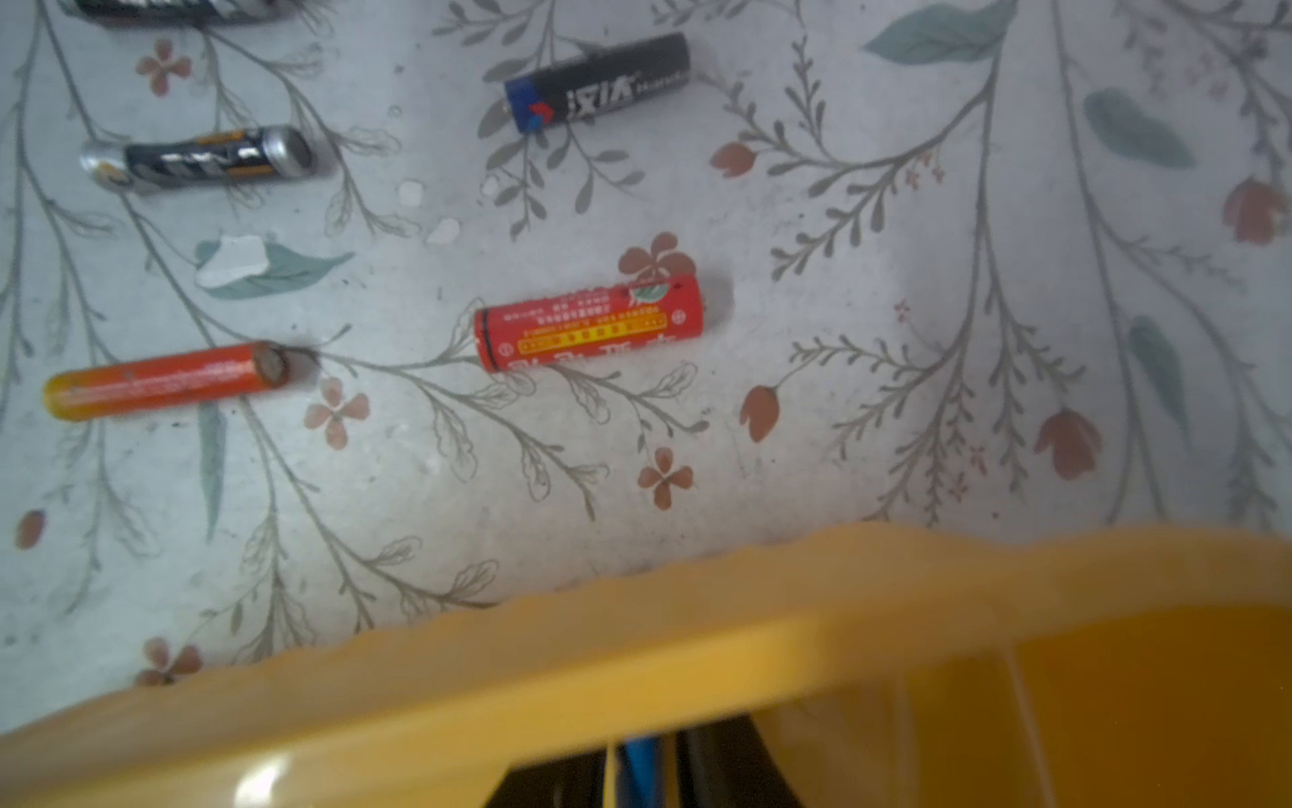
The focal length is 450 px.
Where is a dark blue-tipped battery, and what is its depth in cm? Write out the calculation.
Pixel: (607, 79)
Endpoints: (510, 108), (689, 55)
Size in pixels = √((689 − 510)² + (108 − 55)²) = 187 px
Real size ≈ 4.3 cm
Distance from the camera = focal length × real size / size in pixels = 450 × 4.3 / 187 = 10.3 cm
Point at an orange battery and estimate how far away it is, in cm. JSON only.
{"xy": [212, 374], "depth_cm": 9.7}
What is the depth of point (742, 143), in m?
0.115
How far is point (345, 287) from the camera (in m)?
0.109
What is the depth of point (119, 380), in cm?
9.7
